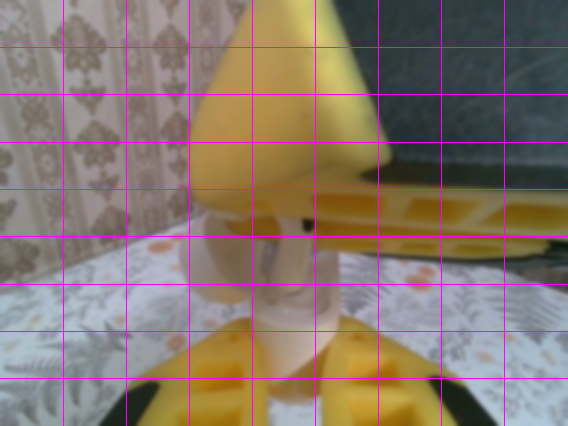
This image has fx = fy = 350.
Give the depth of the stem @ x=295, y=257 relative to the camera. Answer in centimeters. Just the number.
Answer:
6.6
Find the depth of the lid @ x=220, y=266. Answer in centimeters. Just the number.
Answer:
7.0
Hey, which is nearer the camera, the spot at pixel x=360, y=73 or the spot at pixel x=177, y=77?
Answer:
spot at pixel x=360, y=73
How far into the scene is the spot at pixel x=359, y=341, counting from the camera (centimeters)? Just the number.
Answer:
7.6
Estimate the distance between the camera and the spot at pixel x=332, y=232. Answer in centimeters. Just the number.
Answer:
6.3
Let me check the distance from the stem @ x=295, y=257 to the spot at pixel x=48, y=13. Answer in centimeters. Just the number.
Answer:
52.7
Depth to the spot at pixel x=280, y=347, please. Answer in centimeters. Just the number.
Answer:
7.4
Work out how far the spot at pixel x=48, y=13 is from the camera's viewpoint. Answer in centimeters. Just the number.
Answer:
42.1
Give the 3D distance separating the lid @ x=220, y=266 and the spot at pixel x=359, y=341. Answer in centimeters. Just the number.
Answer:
3.5
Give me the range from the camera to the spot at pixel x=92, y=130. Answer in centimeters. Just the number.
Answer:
50.2
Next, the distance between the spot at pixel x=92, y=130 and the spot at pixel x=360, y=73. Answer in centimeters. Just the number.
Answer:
56.3
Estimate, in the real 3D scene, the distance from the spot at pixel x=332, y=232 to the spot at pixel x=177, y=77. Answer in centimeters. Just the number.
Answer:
60.2
